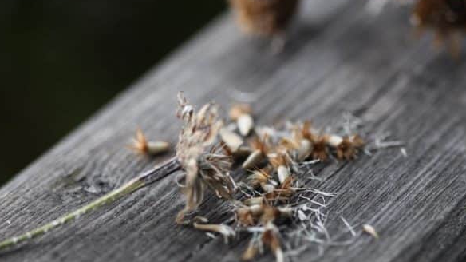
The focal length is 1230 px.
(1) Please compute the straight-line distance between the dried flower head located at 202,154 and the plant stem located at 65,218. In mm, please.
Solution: Roughly 29 mm
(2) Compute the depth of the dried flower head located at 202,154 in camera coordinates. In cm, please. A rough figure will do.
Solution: Roughly 24 cm
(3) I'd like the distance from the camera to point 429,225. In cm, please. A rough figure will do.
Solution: Roughly 24 cm
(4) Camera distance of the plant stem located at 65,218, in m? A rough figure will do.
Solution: Roughly 0.24 m
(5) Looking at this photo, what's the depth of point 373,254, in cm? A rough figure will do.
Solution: Roughly 23 cm
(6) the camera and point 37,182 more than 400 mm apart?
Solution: No
